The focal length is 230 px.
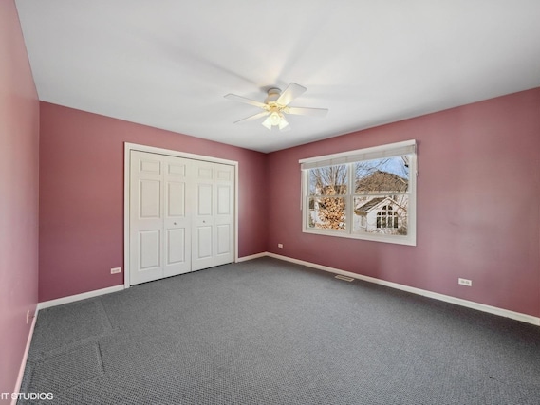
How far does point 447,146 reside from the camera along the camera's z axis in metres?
2.88

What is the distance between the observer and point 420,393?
1.53 meters

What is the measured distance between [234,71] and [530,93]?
308cm

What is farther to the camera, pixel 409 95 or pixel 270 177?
pixel 270 177

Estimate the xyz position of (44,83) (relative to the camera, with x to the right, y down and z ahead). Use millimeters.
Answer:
(-2305, -1214, 2470)

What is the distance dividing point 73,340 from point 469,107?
4863mm

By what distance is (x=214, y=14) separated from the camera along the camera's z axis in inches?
60.6

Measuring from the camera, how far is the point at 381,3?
1.41 metres

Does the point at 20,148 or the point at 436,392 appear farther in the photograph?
the point at 20,148

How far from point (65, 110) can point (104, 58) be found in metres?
1.53

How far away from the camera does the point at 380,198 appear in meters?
3.62

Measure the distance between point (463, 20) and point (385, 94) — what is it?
3.36ft

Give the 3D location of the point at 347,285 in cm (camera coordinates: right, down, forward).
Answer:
(120, 127, 352)

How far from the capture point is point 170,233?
3.99 m

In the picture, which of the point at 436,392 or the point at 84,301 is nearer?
the point at 436,392

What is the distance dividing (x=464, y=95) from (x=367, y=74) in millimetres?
1297

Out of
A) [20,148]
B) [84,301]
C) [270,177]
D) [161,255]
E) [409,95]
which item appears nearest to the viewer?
[20,148]

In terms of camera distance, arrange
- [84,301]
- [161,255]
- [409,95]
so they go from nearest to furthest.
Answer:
[409,95]
[84,301]
[161,255]

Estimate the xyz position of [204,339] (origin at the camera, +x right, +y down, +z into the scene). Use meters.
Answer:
(-0.60, 1.27, 2.19)

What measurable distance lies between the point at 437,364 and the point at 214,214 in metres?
3.82

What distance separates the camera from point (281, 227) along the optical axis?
5095 mm

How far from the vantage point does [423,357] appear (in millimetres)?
1871

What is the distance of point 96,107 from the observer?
305 cm
